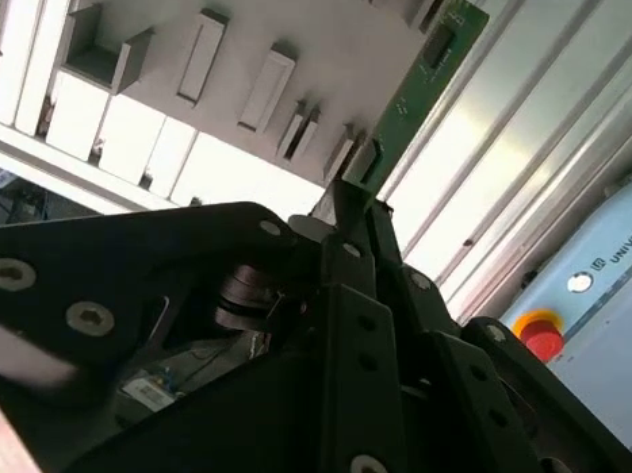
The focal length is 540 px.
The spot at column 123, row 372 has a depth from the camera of 75 millimetres.
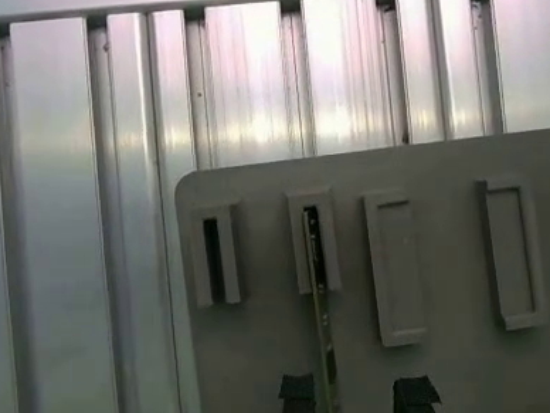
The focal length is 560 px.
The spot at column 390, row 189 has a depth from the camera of 219 millimetres.
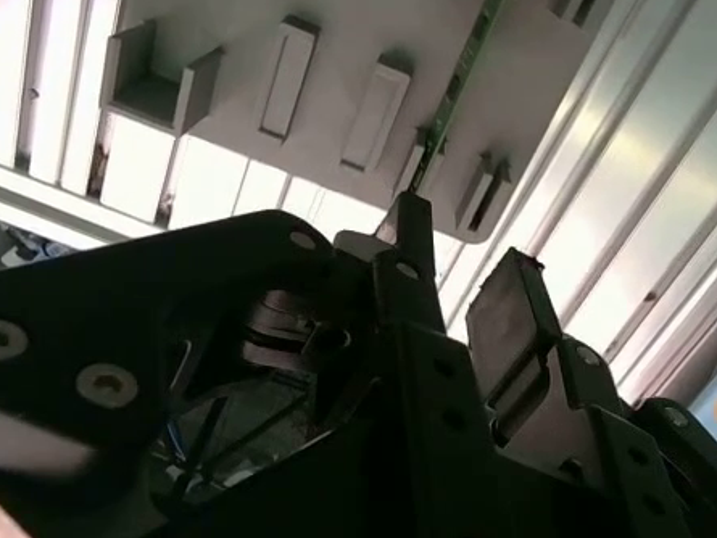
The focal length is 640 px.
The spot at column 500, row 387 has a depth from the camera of 129 millimetres.
